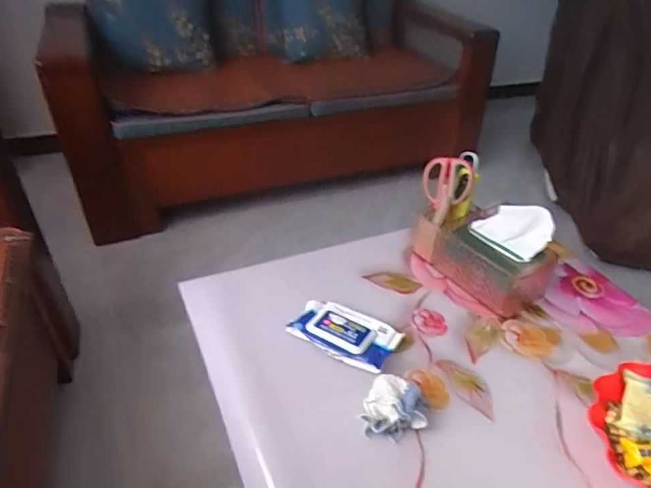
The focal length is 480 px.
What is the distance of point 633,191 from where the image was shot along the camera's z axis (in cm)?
155.0

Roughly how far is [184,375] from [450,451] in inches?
44.27

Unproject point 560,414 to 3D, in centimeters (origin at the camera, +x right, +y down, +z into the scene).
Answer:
(29.9, 21.6, 59.2)

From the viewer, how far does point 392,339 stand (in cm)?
70.6

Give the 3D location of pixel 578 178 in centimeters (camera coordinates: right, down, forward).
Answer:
(89.1, -23.2, 163.7)

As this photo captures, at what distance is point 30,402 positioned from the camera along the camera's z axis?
3.363 feet

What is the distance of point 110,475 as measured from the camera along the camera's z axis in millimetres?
945

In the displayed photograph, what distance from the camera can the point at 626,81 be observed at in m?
1.491

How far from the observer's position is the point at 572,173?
1646 millimetres

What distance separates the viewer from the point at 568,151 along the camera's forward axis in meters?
1.625

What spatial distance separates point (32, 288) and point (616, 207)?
1719mm

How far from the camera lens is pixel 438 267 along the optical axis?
33.49 inches

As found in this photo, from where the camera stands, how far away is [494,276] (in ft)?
2.530

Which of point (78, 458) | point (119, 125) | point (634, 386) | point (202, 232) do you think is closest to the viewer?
point (634, 386)

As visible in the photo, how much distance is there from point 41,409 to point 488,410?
0.953 meters

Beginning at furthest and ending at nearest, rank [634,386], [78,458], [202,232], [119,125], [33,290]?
[202,232] → [119,125] → [33,290] → [78,458] → [634,386]

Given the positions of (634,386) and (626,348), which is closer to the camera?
(634,386)

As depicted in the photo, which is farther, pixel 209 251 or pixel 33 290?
pixel 209 251

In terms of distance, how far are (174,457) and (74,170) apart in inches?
41.70

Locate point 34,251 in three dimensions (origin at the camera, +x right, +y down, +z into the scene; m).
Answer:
(-0.621, 0.015, 1.058)

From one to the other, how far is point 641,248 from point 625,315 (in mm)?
969

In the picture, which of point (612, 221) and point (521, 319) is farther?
point (612, 221)

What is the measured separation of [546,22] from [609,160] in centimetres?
86.8
